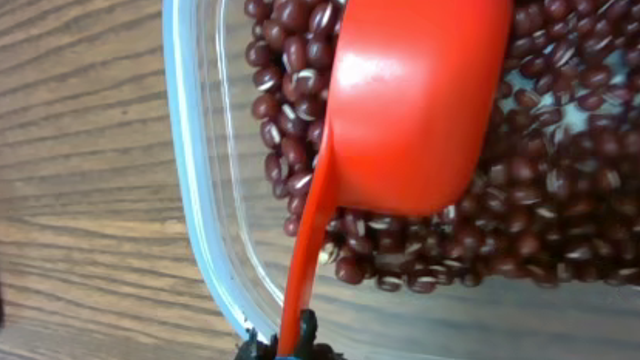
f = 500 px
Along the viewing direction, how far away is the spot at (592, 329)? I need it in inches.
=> about 5.9 inches
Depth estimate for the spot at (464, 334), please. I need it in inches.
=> about 6.5 inches
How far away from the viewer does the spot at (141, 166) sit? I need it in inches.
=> about 8.0 inches
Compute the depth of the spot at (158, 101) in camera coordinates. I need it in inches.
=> about 7.6 inches
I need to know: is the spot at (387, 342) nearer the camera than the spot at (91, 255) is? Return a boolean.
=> true
